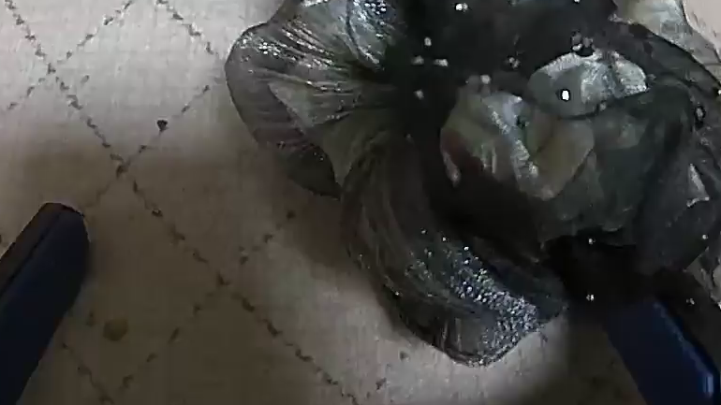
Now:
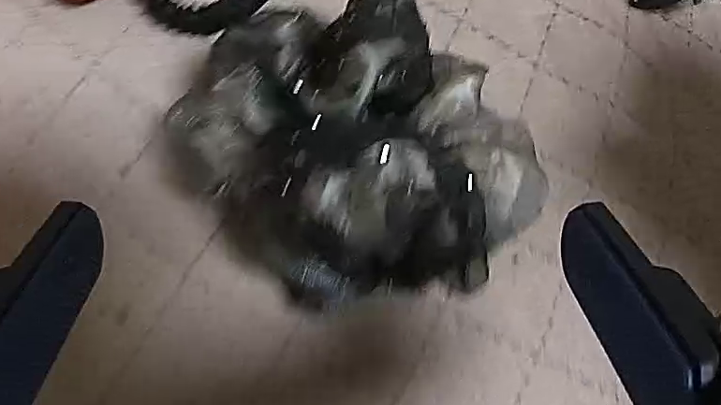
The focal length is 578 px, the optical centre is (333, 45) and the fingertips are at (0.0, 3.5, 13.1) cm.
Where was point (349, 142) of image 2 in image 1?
[519, 44]
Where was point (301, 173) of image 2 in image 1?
[434, 110]
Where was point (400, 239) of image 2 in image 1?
[623, 194]
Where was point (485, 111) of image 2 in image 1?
[697, 35]
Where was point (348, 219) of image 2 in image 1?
[531, 161]
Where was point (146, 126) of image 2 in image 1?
[207, 62]
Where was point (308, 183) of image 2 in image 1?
[453, 115]
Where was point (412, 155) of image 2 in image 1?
[621, 63]
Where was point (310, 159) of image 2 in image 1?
[454, 77]
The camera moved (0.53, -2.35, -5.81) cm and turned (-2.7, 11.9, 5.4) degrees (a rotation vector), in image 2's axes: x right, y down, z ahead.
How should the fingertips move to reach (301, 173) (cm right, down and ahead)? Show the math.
Same point in image 1: (434, 110)
Lens distortion: small
Without the rotation = (434, 110) rotated by (2.7, -11.9, -5.4) degrees = (317, 78)
Shift in y = 78 − 173 = -95 px
Pixels from centre = 78 − 45 = 33 px
Depth = (focal length × move down − pixels from centre × move ahead) ÷ shift = (578 × (-2.35) − 33 × (-5.81)) ÷ (-95) = (-1358.3 − (-191.73)) ÷ (-95) = -1166.57 ÷ (-95) = 12.3 cm
Right of the camera = (x − centre x) × depth ÷ focal length = (301 − 333) × 12.3 ÷ 578 = -0.7 cm
Down from the camera = (y − centre y) × depth ÷ focal length = (173 − 45) × 12.3 ÷ 578 = 2.7 cm
Offset = (right, down, depth) − fingertips = (-0.7, 2.7, 12.3) − (0.0, 3.5, 13.1) = (-0.7, -0.8, -0.8) cm
Between the fingers? yes
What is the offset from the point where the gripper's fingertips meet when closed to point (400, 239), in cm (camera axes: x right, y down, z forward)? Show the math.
Same point in image 1: (623, 194)
Lens distortion: too large to triangulate
Depth by eye ≈ 12.6 cm
Right of the camera ≈ 1.5 cm
Down from the camera ≈ 4.5 cm
Offset = (right, down, depth) − fingertips = (1.5, 4.5, 12.6) − (0.0, 3.5, 13.1) = (1.5, 1.0, -0.5) cm
Between the fingers? yes
